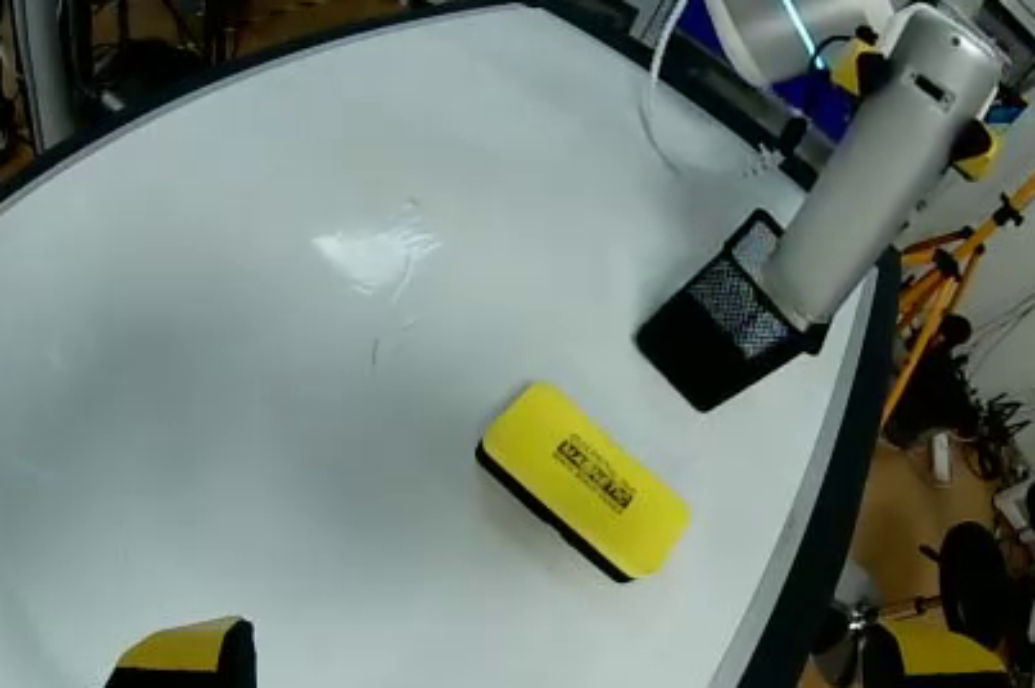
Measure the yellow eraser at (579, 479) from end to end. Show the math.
Actual span ≈ 10.9 cm
Edge pixels: (504, 413), (666, 557)
Span in the image = √((666 − 504)² + (557 − 413)²) = 217 px
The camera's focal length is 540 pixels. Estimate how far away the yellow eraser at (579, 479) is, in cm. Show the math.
Depth = focal length × actual span ÷ span in the image = 540 × 10.9 ÷ 217 = 27.1 cm
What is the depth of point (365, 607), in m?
0.223
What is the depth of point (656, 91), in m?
0.576
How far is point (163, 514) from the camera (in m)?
0.202
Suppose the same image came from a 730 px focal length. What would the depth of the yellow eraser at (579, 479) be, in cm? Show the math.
Depth = focal length × actual span ÷ span in the image = 730 × 10.9 ÷ 217 = 36.7 cm
